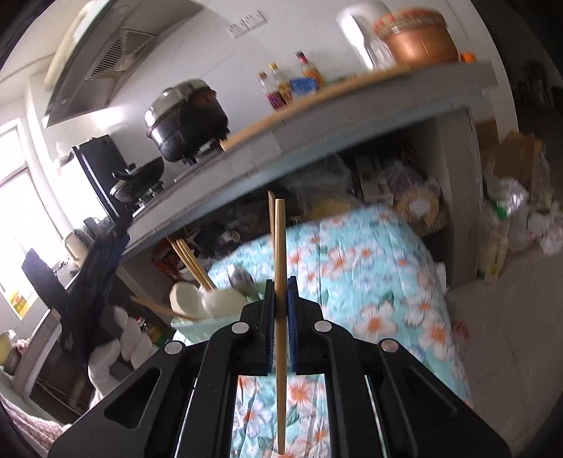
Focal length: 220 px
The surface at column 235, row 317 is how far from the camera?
0.229 m
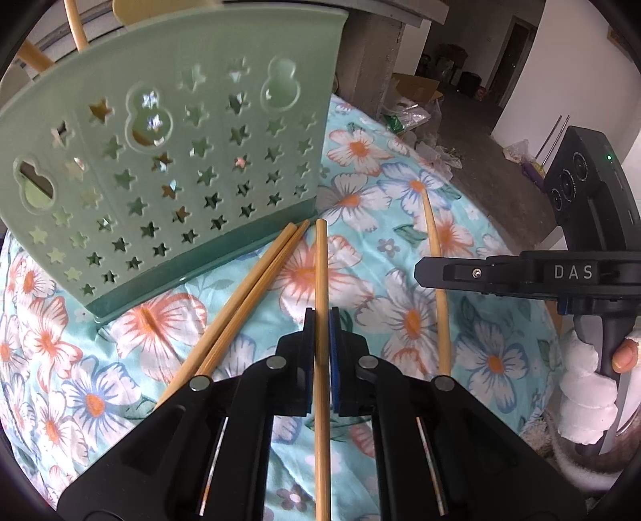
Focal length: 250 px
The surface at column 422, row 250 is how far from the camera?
0.180 m
